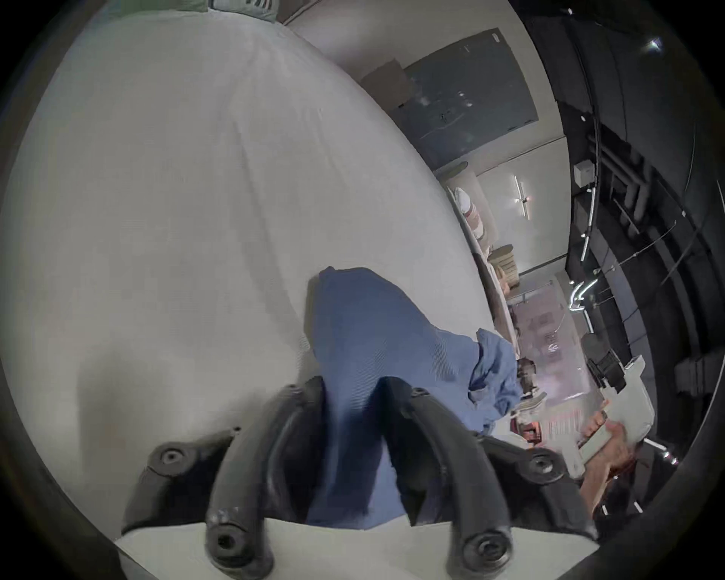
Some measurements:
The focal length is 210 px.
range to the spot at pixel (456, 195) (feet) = 8.7
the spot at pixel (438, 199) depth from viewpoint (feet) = 2.6
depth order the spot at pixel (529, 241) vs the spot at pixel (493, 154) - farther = spot at pixel (529, 241)
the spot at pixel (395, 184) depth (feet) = 1.2
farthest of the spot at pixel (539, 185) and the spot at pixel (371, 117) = spot at pixel (539, 185)
